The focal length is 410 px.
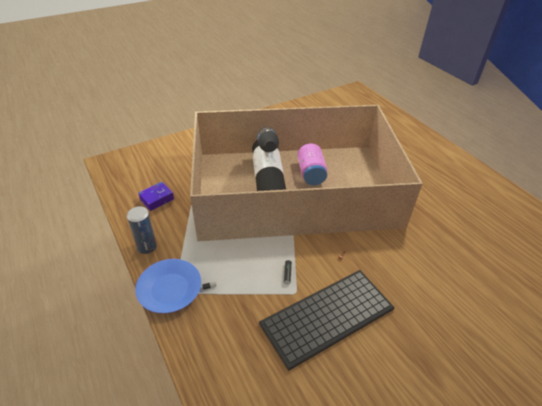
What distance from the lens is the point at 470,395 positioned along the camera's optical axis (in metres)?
0.848

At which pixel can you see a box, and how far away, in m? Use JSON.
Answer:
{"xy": [156, 196], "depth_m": 1.226}

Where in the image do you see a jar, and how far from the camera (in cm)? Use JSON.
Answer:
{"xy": [312, 164], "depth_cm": 126.7}

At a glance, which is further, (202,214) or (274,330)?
(202,214)

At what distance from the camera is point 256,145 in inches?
52.71

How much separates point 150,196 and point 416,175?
0.760 meters

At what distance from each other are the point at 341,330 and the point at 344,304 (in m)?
0.071

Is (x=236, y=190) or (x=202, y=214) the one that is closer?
(x=202, y=214)

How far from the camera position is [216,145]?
1400 millimetres

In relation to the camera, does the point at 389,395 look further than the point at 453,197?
No

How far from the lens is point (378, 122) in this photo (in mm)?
1355

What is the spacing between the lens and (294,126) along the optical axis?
1377 millimetres

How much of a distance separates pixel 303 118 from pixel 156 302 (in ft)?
2.444

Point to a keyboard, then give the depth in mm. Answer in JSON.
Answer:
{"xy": [324, 319], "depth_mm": 952}

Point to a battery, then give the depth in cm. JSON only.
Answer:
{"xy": [287, 272], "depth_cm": 104.4}

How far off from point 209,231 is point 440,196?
729 millimetres

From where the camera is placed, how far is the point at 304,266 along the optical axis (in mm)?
1083

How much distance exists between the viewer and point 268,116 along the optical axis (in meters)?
1.340

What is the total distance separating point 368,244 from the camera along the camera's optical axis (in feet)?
3.746

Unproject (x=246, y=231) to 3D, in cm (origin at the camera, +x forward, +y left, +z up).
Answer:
(113.0, 6.6, -7.9)

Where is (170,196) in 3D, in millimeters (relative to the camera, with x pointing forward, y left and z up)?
(1244, 305, 20)
